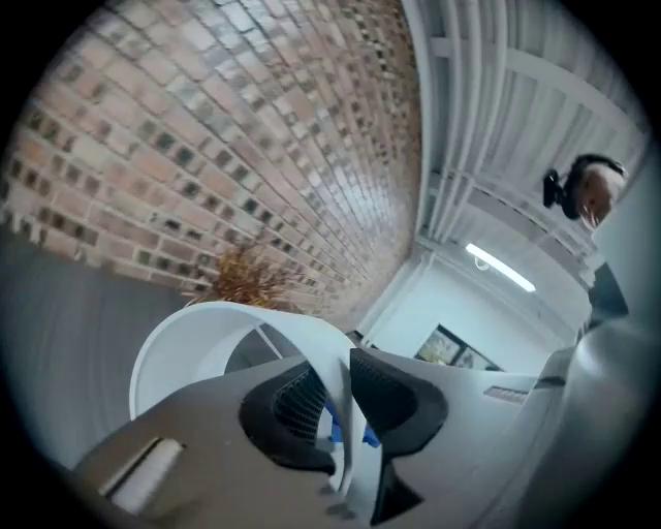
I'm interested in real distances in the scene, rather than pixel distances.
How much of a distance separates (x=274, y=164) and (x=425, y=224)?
10.081 feet

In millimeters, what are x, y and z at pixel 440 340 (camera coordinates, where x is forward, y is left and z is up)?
(2633, -2150, -1517)

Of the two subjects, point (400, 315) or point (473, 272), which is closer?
point (473, 272)

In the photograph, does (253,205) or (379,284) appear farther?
(379,284)

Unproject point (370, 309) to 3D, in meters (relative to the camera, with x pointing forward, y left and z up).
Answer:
(3.318, -0.791, -0.963)

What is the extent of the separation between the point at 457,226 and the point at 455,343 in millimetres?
2288

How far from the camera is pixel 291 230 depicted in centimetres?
68.7

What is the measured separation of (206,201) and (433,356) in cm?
387.7

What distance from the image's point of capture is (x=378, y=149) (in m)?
0.764

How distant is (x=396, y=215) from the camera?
4.898 feet

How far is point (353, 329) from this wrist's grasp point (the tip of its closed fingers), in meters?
3.385

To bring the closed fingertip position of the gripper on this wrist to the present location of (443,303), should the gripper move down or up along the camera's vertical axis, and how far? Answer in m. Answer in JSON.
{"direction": "down", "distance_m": 0.705}

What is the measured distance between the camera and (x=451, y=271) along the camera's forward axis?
2792mm

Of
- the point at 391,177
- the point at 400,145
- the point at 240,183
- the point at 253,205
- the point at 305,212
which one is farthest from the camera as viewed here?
the point at 391,177

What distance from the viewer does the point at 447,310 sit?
267.0 cm

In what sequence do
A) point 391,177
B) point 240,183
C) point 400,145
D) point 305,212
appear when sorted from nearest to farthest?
point 240,183, point 305,212, point 400,145, point 391,177

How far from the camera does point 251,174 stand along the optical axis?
428mm

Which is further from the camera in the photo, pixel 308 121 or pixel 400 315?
pixel 400 315

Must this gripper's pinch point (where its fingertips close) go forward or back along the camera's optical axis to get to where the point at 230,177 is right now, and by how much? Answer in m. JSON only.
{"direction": "forward", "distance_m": 0.278}

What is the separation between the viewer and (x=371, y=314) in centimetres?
329.4

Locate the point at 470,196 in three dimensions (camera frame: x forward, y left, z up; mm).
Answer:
(1546, -1763, 893)

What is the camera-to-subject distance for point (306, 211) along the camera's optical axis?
682 mm

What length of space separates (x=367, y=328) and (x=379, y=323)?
1.073 ft

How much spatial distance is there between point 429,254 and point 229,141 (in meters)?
3.262

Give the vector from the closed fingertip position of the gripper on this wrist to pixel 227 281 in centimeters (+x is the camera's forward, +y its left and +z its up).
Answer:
(17.0, 22.3, 2.1)

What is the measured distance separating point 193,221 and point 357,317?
2859 mm

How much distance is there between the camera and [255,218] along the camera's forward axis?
0.528 m
